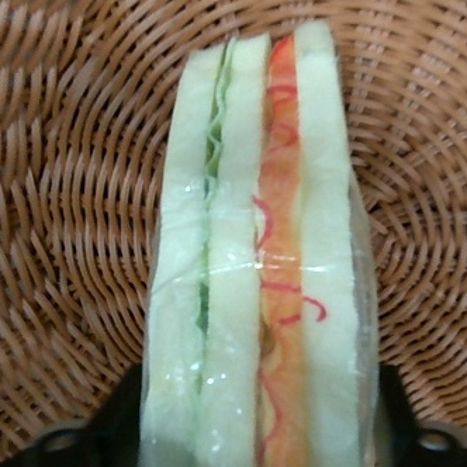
In image space from the wrist cam, does the gripper go up or down toward the sandwich at (260, 331)?
A) up B) down
Answer: A
